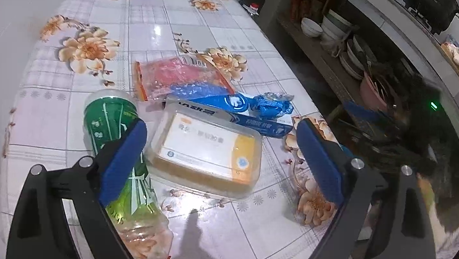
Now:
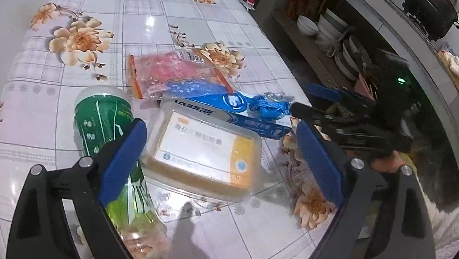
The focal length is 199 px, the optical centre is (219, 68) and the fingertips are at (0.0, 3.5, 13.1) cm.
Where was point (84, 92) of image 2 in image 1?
[92, 96]
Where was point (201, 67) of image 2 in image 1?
[203, 71]
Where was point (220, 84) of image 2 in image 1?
[222, 86]
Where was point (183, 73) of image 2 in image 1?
[186, 77]
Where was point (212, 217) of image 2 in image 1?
[215, 213]
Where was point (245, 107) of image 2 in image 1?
[246, 107]
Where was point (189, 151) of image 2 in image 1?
[192, 149]
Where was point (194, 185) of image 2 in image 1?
[198, 182]
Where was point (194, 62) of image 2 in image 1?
[196, 66]
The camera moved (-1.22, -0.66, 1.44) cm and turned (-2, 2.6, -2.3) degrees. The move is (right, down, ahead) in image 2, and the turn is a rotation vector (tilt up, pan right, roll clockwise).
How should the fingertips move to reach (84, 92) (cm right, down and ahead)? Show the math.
Same point in image 1: (92, 96)
Lens distortion: too large to triangulate
Depth by eye ≈ 17.0 cm
Right of the camera ≈ -13.9 cm
Down from the camera ≈ 2.5 cm
Offset = (right, down, depth) - fingertips = (-13.9, 2.5, 17.0) - (0.0, 3.5, 13.1) = (-13.9, -1.0, 3.9) cm
Between the fingers? no
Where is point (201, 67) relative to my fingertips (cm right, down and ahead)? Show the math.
Same point in image 1: (203, 71)
Lens distortion: small
Corrected for the turn = (203, 71) rotated by (2, -2.6, 2.3) degrees = (194, 63)
Shift in x = 194 - 201 = -7 px, too small to triangulate
Depth by eye ≈ 30.7 cm
Right of the camera = (x - centre x) * depth / focal length = (201 - 219) * 30.7 / 199 = -2.8 cm
Down from the camera = (y - centre y) * depth / focal length = (67 - 68) * 30.7 / 199 = -0.2 cm
Offset = (right, down, depth) - fingertips = (-2.8, -0.2, 30.7) - (0.0, 3.5, 13.1) = (-2.8, -3.7, 17.6) cm
Between the fingers? no
